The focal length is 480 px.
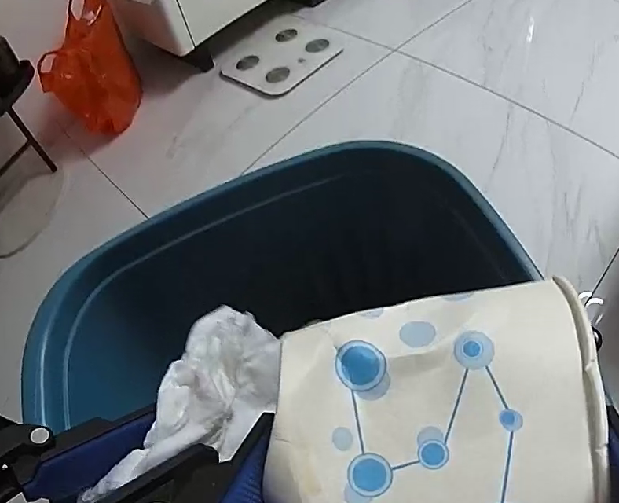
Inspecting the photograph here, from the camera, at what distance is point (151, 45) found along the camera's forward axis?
59.28 inches

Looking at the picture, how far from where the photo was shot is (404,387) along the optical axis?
0.10 m

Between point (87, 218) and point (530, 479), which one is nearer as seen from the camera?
point (530, 479)

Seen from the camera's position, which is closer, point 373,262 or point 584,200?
point 373,262

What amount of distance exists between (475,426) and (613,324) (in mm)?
842

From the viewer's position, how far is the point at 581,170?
0.95 m

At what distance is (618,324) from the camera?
0.75 metres

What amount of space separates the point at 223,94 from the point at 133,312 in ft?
3.97

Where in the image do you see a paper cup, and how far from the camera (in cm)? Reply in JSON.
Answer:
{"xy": [439, 444], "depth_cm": 9.5}

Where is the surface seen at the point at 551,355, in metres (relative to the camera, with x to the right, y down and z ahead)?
(0.055, 0.024, 0.099)

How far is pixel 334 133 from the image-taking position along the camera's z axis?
3.710 feet

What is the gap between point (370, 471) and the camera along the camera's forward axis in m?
0.10

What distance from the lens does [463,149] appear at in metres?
1.03

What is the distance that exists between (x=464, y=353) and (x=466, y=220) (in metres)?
0.09

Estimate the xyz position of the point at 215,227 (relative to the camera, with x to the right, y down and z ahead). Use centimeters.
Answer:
(-4.0, -1.0, 20.3)

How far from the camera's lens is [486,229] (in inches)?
6.62

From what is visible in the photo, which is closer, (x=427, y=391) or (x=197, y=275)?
(x=427, y=391)
